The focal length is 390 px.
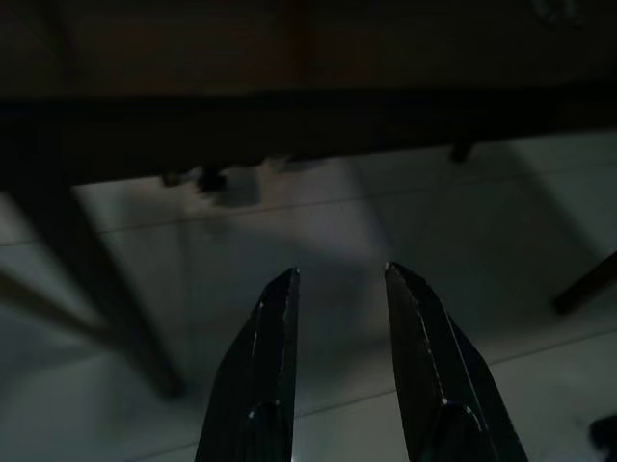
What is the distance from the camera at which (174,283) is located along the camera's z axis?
2.917 feet

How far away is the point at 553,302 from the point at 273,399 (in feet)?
3.45

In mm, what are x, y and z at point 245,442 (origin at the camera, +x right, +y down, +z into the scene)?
(-11, 35, 64)

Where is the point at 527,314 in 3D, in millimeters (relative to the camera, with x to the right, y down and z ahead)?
(500, 203, 905)

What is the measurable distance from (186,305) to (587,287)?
864mm

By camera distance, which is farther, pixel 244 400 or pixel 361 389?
pixel 361 389

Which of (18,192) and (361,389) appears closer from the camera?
(18,192)

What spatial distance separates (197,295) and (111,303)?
0.43m

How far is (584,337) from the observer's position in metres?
0.88

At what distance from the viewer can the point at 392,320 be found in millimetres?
99

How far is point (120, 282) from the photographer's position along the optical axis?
43.8cm

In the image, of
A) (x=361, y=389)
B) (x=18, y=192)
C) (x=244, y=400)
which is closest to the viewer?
(x=244, y=400)

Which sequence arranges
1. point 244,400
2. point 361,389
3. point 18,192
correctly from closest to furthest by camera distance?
point 244,400 < point 18,192 < point 361,389

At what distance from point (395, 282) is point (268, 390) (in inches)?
1.87

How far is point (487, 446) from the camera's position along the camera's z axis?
65mm

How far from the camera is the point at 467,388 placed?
71 millimetres

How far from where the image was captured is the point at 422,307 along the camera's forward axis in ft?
0.29

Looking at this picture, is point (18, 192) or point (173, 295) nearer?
point (18, 192)

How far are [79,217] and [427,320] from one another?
1.113ft

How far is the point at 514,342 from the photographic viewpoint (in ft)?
2.81

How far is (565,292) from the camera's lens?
893 millimetres

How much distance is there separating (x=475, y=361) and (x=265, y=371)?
41 millimetres

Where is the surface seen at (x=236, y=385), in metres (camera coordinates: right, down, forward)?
(-0.014, 0.030, 0.073)
